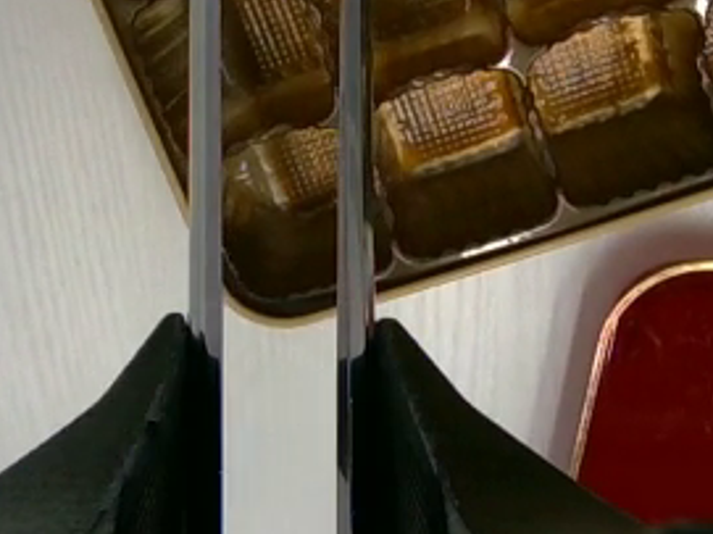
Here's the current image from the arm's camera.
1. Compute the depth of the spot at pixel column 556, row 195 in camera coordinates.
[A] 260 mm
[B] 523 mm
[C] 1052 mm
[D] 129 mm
[A]
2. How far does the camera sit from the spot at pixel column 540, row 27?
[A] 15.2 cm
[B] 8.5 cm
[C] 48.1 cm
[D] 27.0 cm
[D]
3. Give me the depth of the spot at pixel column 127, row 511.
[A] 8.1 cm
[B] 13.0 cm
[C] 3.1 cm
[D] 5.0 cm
[A]
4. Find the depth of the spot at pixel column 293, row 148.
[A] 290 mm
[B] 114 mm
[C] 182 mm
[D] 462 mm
[A]
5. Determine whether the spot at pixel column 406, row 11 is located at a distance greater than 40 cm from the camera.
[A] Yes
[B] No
[B]
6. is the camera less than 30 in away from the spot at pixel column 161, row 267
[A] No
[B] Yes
[B]
